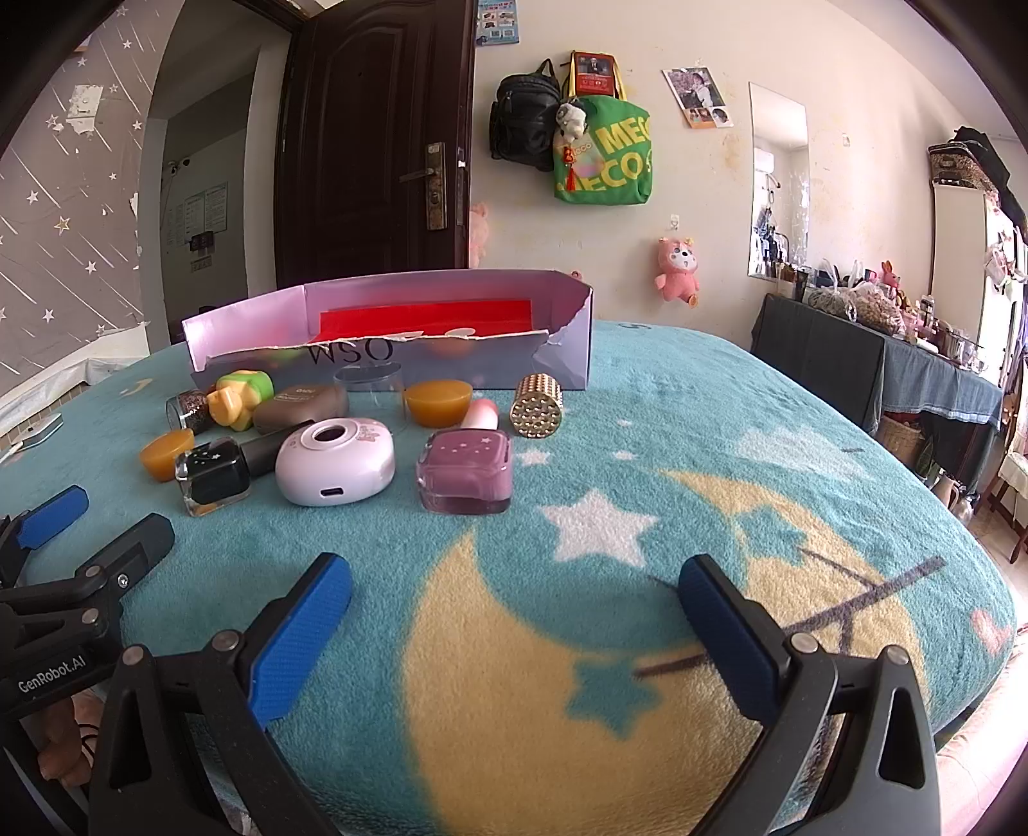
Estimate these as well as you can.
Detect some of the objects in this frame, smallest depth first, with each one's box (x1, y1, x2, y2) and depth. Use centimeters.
black nail polish bottle: [175, 426, 297, 516]; 12.8 cm
white oval plastic device: [276, 418, 395, 506]; 13.3 cm
purple nail polish bottle: [416, 428, 513, 515]; 13.7 cm
yellow green toy: [207, 370, 274, 432]; 18.6 cm
brown compact case: [253, 385, 349, 434]; 18.9 cm
gold studded cylinder: [510, 374, 563, 438]; 18.9 cm
orange round container: [404, 380, 472, 428]; 19.5 cm
purple cardboard box: [183, 269, 592, 390]; 35.0 cm
green tote bag: [553, 95, 653, 205]; 93.3 cm
pink plush toy: [655, 237, 699, 307]; 112.2 cm
pink plush toy: [468, 203, 490, 268]; 115.0 cm

